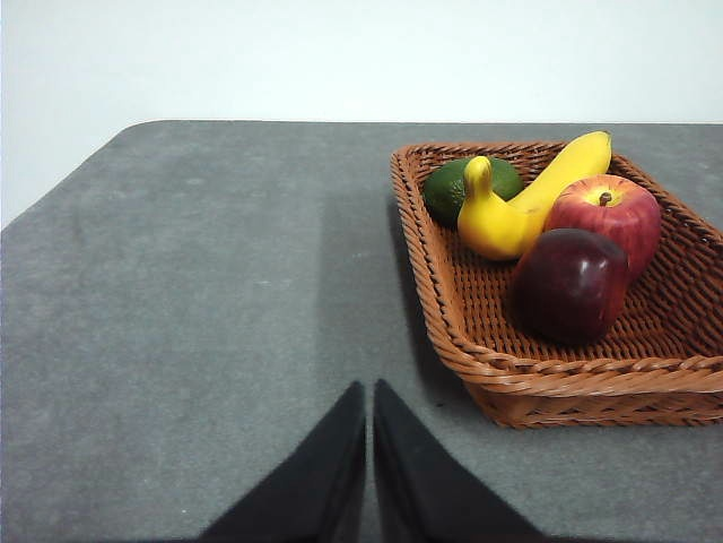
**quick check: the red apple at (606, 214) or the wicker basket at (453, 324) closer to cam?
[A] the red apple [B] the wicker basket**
B

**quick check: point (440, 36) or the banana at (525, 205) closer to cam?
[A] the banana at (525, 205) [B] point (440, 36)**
A

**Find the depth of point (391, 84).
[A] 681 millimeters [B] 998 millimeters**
A

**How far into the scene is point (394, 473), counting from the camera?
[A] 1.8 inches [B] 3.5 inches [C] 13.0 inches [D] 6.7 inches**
B

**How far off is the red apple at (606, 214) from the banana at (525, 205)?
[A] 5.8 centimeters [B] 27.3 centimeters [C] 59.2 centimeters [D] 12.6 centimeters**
A

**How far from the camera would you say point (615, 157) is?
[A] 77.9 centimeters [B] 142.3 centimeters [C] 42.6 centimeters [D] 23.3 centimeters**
C

